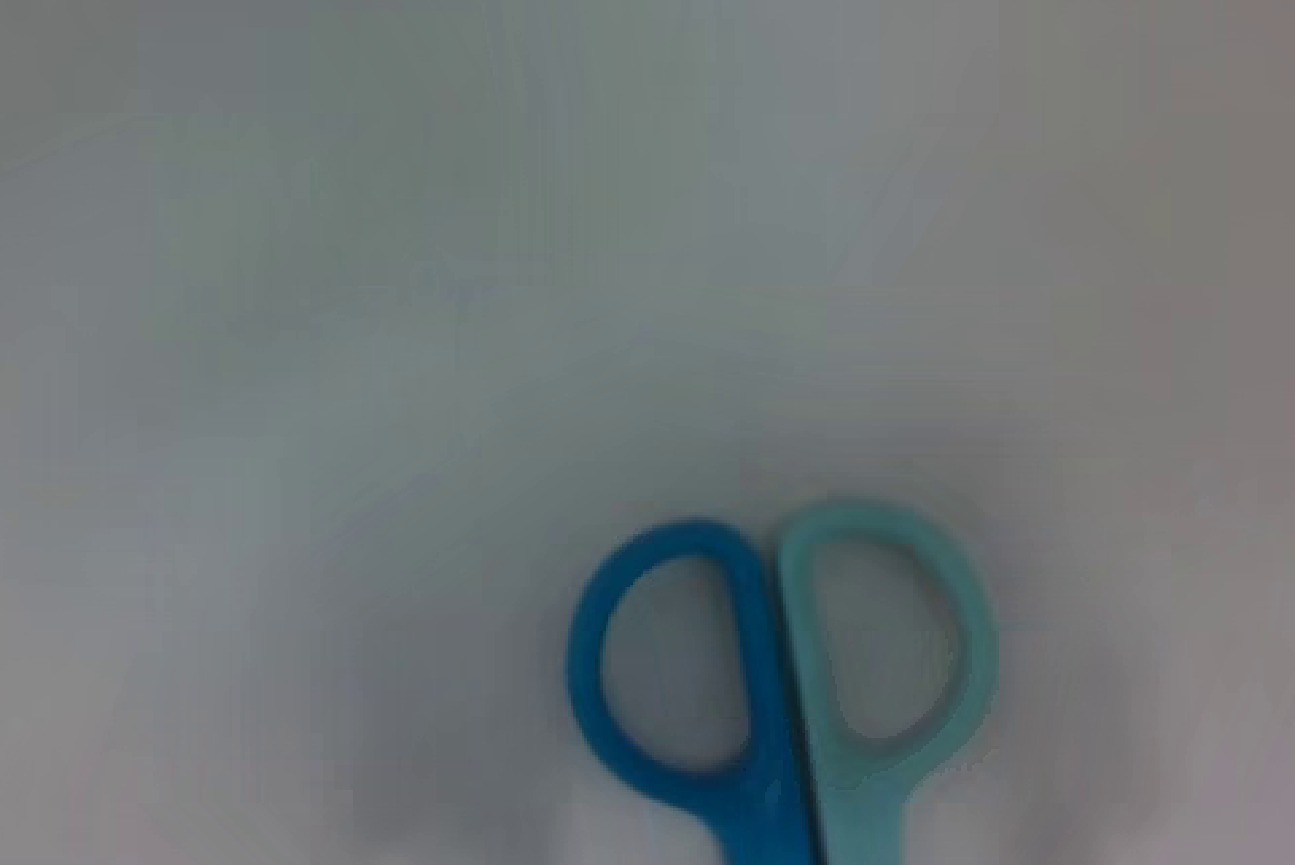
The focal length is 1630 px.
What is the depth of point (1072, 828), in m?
0.203
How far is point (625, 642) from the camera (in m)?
0.206
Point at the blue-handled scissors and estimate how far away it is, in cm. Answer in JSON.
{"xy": [800, 809], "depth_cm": 19.7}
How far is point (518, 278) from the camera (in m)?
0.213
